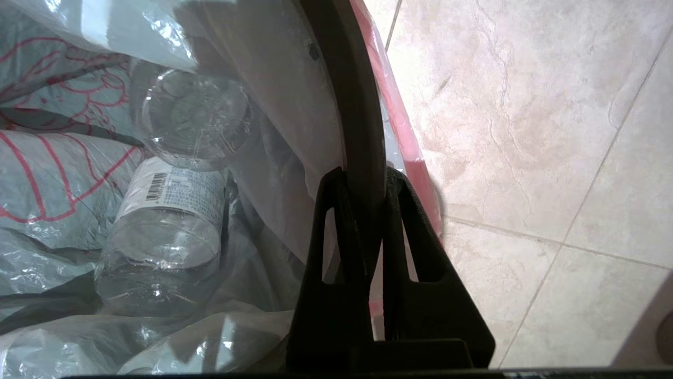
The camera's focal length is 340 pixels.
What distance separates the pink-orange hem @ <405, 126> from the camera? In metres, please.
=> The depth of the pink-orange hem @ <405, 126> is 0.393 m.
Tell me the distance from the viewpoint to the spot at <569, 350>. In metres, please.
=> Looking through the camera, the spot at <569, 350> is about 0.521 m away.
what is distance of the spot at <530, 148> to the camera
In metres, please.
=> The distance from the camera to the spot at <530, 148> is 0.407 m.
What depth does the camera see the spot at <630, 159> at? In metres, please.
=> The distance between the lens and the spot at <630, 159> is 0.414 m.
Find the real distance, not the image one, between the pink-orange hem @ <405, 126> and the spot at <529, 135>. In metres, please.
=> The actual distance between the pink-orange hem @ <405, 126> and the spot at <529, 135> is close to 0.152 m.
